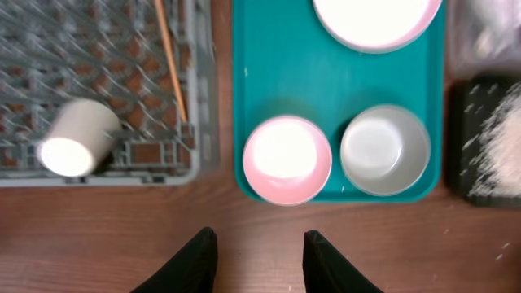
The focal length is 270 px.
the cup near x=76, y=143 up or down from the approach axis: down
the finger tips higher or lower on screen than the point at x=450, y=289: higher
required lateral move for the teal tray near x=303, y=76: right
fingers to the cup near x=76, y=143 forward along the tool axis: 8 in
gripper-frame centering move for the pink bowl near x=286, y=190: 1 in to the right, then 6 in down
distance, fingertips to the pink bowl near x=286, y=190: 11 in
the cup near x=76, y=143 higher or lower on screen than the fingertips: higher
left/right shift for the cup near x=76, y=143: 8 in to the left
